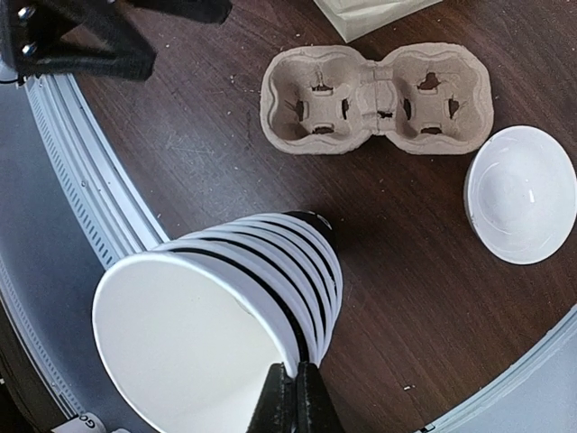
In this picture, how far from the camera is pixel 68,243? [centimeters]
Roughly 40.2 cm

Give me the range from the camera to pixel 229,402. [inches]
Roughly 4.8 in

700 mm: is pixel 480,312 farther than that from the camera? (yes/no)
No

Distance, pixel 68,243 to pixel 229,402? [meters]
Roughly 0.436 m

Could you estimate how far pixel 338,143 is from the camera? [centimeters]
Roughly 26.1 cm

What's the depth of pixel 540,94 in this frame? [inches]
Roughly 9.6 in

